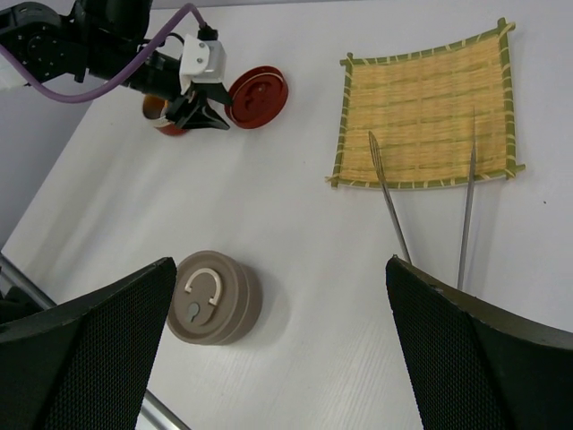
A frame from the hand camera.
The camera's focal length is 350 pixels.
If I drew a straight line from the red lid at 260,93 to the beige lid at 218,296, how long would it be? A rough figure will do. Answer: 14 inches
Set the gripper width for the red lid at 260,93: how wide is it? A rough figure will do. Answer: 5 inches
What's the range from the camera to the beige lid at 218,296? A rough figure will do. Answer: 17 inches
